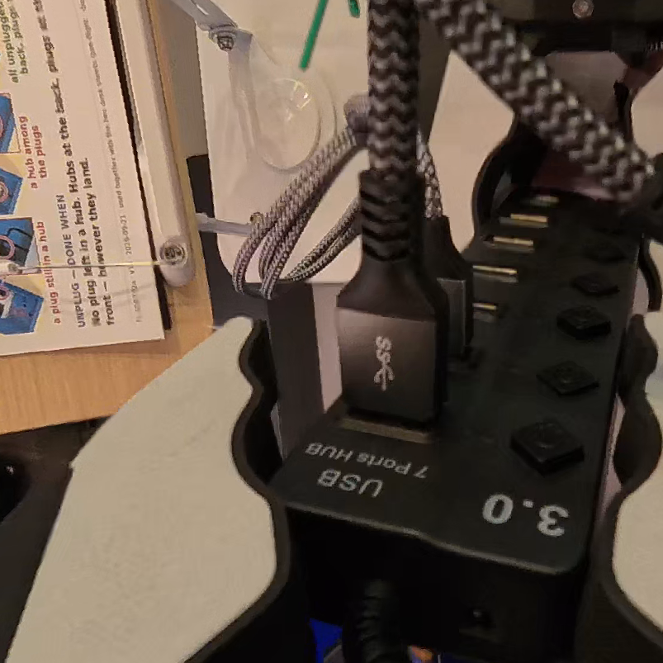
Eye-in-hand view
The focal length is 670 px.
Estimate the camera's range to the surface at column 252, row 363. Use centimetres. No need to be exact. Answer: 12 cm
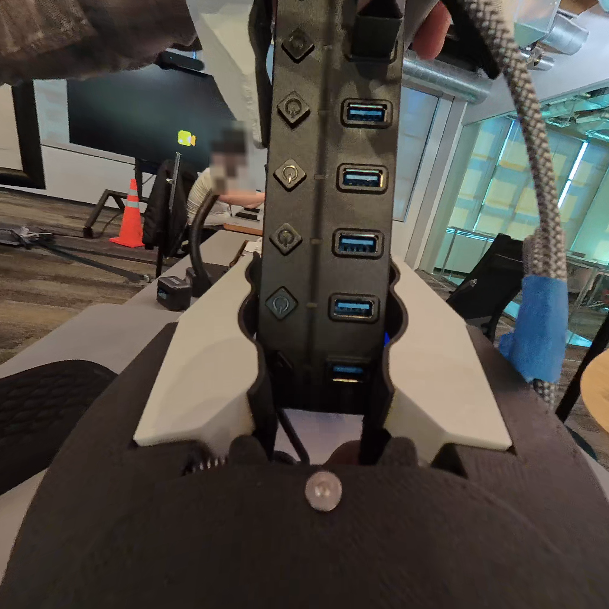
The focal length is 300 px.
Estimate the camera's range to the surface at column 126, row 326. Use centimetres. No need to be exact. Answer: 50 cm
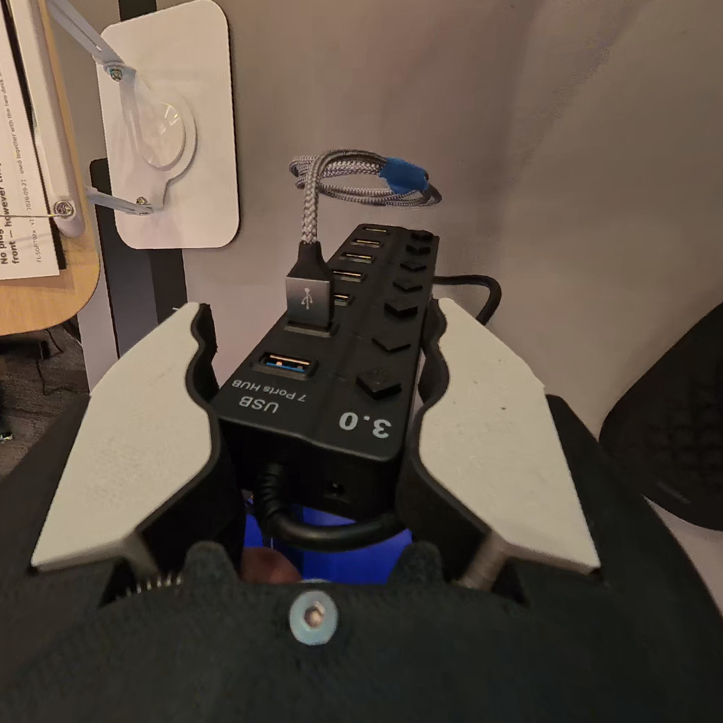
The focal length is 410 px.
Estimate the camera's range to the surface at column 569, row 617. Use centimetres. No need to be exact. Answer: 6 cm
